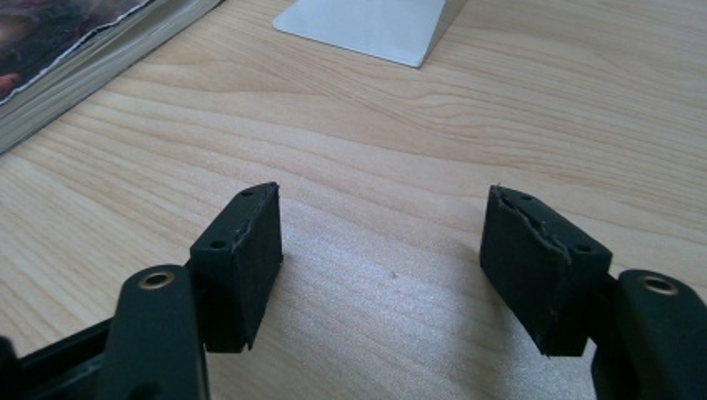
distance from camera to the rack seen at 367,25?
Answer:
7.4 in.
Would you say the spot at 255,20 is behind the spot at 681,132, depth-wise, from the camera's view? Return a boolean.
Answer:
True
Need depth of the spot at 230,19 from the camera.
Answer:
7.6 in.
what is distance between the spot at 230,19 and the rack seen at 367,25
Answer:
2.9 in.
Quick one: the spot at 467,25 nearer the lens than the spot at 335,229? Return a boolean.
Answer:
False
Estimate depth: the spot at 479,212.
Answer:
4.7 in.
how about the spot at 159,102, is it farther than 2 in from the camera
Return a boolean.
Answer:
True
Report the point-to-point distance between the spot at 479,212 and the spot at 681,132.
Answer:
3.9 in.
